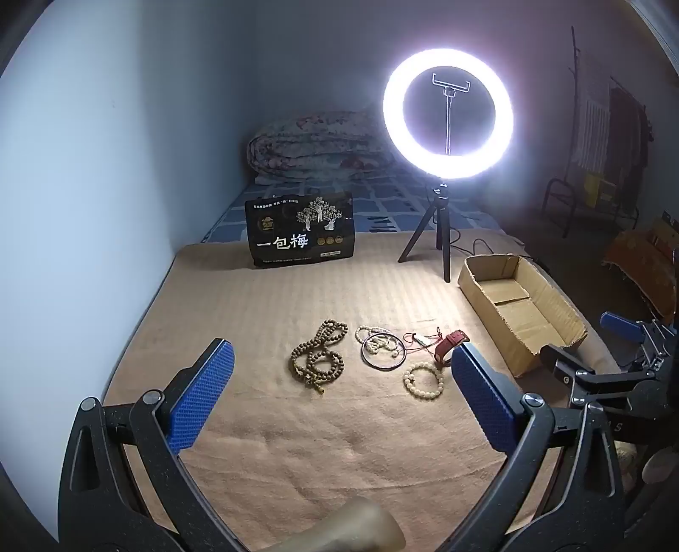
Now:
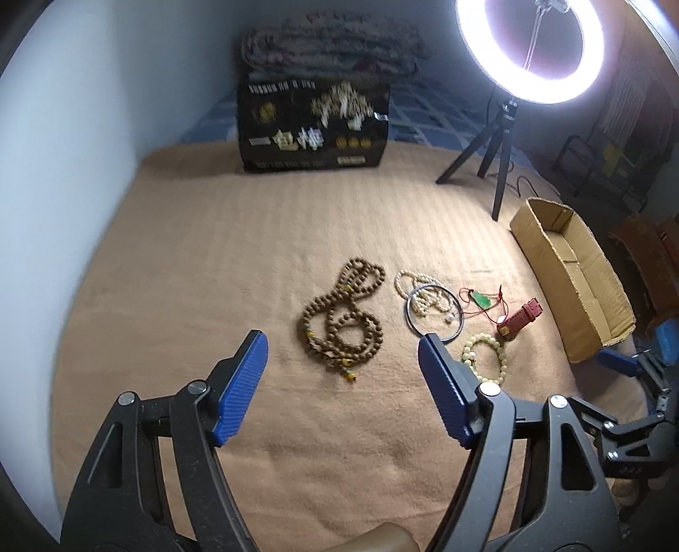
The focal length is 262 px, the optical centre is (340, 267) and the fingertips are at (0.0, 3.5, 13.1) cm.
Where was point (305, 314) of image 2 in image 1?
[293, 353]
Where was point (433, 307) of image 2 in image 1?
[382, 347]
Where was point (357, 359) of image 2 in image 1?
[325, 379]
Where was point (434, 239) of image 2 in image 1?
[389, 303]
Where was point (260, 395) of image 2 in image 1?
[261, 401]
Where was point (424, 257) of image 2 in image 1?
[379, 316]
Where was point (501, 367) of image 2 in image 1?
[438, 383]
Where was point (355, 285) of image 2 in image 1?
[326, 336]
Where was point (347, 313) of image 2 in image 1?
[320, 352]
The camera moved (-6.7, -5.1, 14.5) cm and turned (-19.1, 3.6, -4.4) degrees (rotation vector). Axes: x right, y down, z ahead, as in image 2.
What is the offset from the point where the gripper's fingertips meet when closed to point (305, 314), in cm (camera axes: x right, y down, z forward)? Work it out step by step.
In image 1: (293, 353)
Lens distortion: too large to triangulate
Depth: about 25.0 cm
Right of the camera = (x - centre x) * depth / focal length = (305 - 340) * 25.0 / 262 = -3.3 cm
Down from the camera = (y - centre y) * depth / focal length = (314 - 267) * 25.0 / 262 = 4.5 cm
From the fingertips = (right, down, depth) - fingertips = (-3.3, 4.5, 25.0) - (0.0, 3.5, 13.1) = (-3.3, 1.0, 11.9) cm
Between the fingers? no
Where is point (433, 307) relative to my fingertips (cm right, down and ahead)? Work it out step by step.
In image 1: (382, 347)
Lens distortion: small
Without the rotation = (382, 347) rotated by (19.1, -3.6, 4.4) degrees = (361, 259)
Parallax in x = 361 - 433 = -72 px
Pixels from centre = 361 - 340 = 21 px
Depth = (focal length * move right - pixels from centre * move ahead) / parallax = (262 * (-6.7) - 21 * 14.5) / (-72) = (-1755.4 - 304.5) / (-72) = -2059.9 / (-72) = 28.6 cm
Right of the camera: about 10.8 cm
Down from the camera: about 4.6 cm
From the fingertips = (right, down, depth) - fingertips = (10.8, 4.6, 28.6) - (0.0, 3.5, 13.1) = (10.8, 1.1, 15.5) cm
Between the fingers? no
